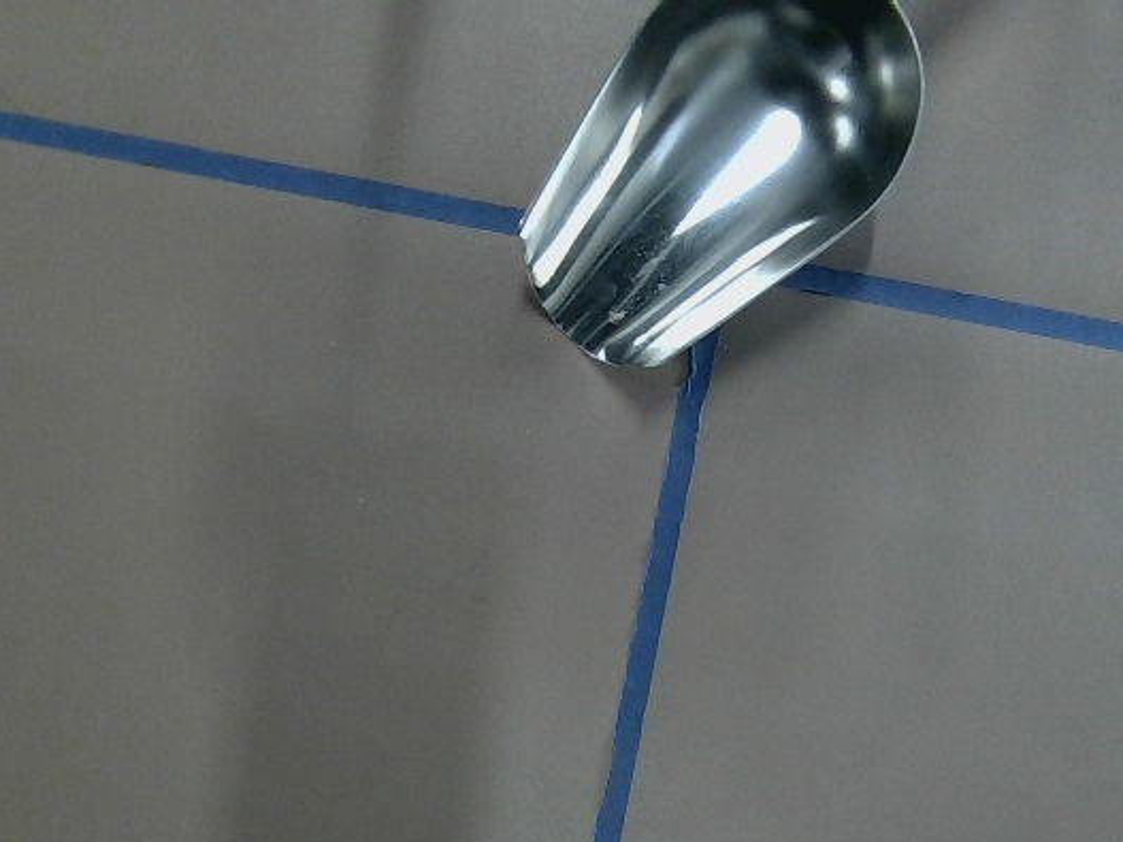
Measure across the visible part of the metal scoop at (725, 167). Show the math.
True size ≈ 9.2 cm
Endpoints: (604, 89), (835, 239)
Size in the image = √((835 - 604)² + (239 - 89)²) = 275 px
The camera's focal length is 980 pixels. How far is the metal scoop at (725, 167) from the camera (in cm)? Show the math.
Distance from the camera = focal length × true size / size in the image = 980 × 9.2 / 275 = 32.8 cm
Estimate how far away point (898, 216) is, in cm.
36.0
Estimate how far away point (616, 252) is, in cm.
34.4
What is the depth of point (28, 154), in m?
0.362
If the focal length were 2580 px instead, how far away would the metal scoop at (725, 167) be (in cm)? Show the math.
Distance from the camera = focal length × true size / size in the image = 2580 × 9.2 / 275 = 86.3 cm
